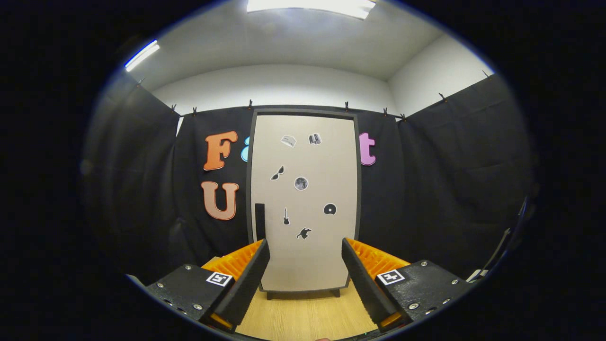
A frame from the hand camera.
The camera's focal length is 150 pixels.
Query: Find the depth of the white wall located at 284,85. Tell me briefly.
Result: Depth: 95.8 centimetres.
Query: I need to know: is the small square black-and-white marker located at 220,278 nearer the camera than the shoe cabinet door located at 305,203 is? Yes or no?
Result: Yes.
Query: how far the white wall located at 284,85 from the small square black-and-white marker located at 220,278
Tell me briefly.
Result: About 124.0 centimetres, straight-line.
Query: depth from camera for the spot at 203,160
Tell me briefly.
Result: Roughly 78.5 centimetres.
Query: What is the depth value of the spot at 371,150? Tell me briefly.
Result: Estimated at 87.3 centimetres.
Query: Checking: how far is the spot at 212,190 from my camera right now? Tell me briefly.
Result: Around 78.0 centimetres.
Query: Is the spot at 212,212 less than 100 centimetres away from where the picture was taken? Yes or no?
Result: Yes.
